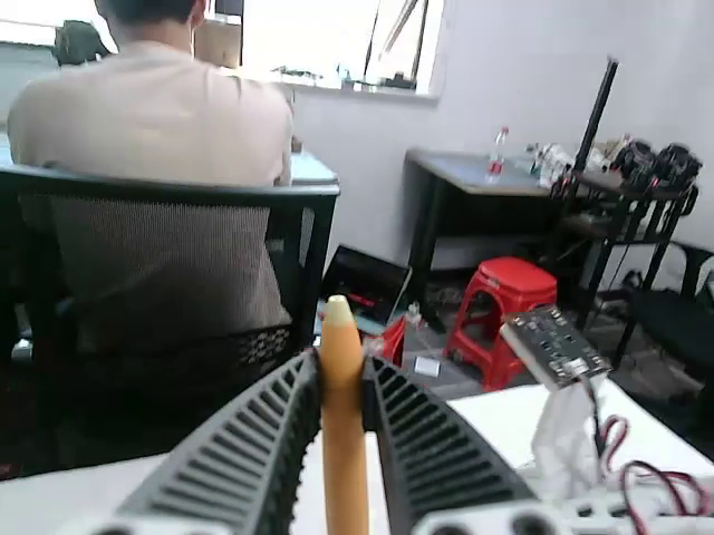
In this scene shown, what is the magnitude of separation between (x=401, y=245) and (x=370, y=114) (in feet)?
2.373

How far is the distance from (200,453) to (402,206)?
2.650 m

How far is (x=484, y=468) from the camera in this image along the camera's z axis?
0.091 meters

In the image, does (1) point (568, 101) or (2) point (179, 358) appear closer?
(2) point (179, 358)

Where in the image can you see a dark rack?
[653, 212]

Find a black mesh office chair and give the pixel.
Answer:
(167, 187)

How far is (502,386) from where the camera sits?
2045mm

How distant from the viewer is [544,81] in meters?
2.676

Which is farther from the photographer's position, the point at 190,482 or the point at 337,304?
the point at 337,304

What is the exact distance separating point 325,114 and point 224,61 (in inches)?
20.13

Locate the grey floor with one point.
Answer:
[445,373]

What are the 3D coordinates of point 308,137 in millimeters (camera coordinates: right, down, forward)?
(-182, -596, 2410)

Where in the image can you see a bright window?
(324, 38)

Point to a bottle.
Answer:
(494, 152)

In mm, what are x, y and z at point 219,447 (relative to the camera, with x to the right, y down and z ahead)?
(-23, 34, 93)

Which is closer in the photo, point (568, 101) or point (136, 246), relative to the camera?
point (136, 246)

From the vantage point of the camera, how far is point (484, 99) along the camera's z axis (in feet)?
8.605

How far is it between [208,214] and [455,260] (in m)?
2.199

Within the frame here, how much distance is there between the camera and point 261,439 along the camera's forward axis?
0.315ft

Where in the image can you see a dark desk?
(479, 185)

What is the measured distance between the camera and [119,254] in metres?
0.698

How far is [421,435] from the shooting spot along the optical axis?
0.328 ft

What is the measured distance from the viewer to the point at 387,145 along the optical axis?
2.555 metres
